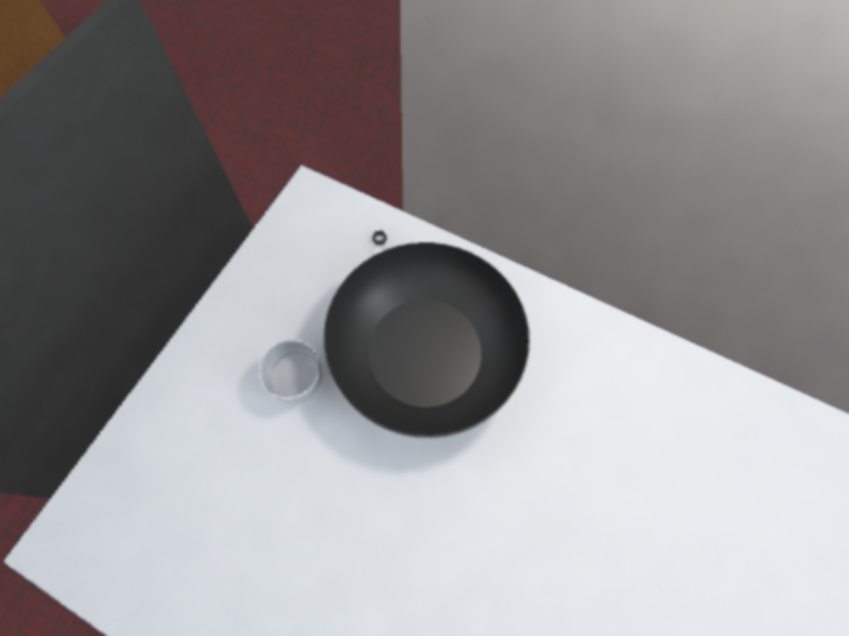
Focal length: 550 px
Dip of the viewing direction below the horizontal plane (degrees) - 68°
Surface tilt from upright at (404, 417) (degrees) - 49°
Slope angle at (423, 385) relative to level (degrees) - 0°
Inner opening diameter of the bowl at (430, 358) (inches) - 9 inches
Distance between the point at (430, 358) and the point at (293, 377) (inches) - 7 inches
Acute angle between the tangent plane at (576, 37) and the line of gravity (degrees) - 0°
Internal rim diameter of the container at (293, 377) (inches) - 3 inches
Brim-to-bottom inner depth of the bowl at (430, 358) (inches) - 3 inches
